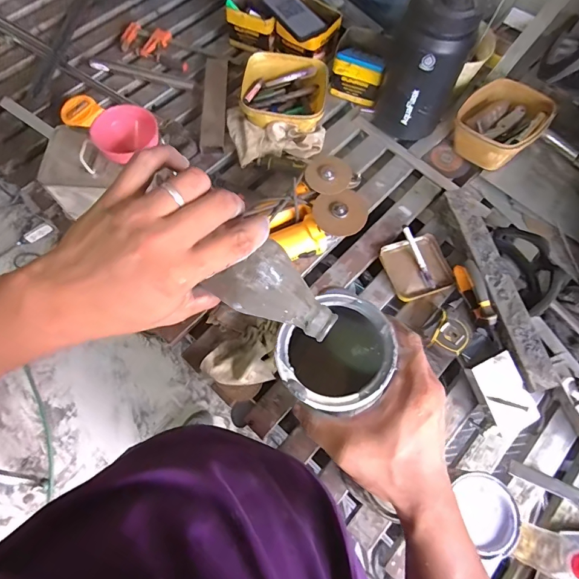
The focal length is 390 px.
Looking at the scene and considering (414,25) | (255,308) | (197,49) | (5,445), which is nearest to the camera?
(255,308)

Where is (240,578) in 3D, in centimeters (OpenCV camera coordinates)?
(-3.6, 21.0, 28.3)

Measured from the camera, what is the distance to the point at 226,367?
65.5cm

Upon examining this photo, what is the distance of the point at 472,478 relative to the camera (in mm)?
524

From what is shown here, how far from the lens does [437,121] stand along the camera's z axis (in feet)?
2.80

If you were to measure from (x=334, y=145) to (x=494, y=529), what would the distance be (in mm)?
736

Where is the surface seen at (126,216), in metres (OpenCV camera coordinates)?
(-0.105, -0.047, 0.249)

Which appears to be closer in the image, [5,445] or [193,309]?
[193,309]

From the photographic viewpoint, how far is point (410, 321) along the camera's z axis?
0.72m

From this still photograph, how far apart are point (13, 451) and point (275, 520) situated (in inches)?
58.05

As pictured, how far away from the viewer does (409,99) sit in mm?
745

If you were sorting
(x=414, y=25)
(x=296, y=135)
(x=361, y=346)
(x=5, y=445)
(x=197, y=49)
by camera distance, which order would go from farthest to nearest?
(x=5, y=445) → (x=197, y=49) → (x=296, y=135) → (x=414, y=25) → (x=361, y=346)

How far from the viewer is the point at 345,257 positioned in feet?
2.49

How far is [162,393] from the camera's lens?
4.847 feet

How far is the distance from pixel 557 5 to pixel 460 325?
668 mm

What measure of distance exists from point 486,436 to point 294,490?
0.40 meters

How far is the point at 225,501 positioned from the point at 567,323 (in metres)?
0.71

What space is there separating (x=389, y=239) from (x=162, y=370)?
110.1cm

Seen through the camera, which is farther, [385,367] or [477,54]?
[477,54]

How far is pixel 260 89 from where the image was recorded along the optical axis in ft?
2.73

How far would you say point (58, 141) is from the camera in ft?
1.81

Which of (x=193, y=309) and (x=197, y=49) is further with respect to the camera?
(x=197, y=49)

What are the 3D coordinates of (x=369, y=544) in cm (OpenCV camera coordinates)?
(11.9, 38.1, 57.9)
